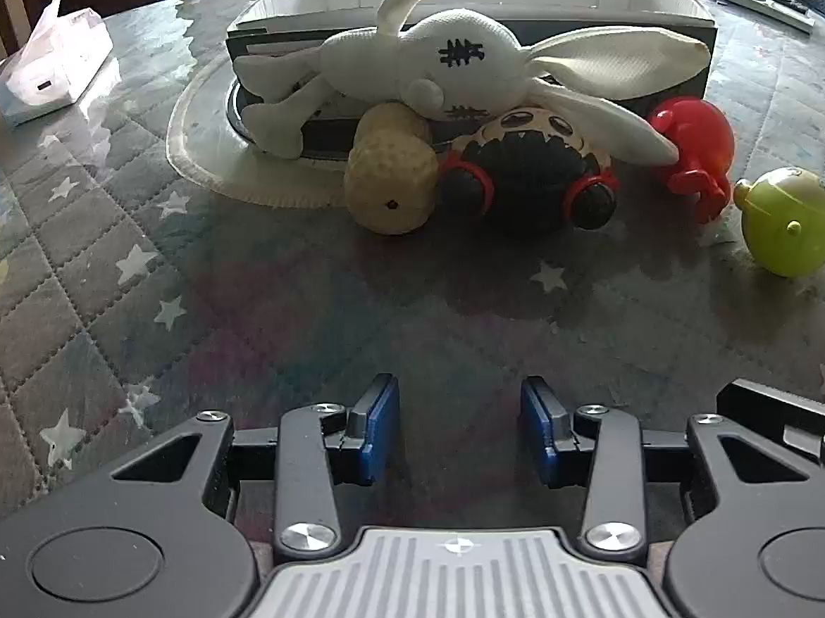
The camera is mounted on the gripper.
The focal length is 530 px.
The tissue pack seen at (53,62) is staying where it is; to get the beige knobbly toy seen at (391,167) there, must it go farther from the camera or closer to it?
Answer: Farther.
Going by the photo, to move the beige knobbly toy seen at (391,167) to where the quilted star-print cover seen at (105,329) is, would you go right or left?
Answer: Left.
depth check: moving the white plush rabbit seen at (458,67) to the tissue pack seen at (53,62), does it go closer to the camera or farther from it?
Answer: Farther.
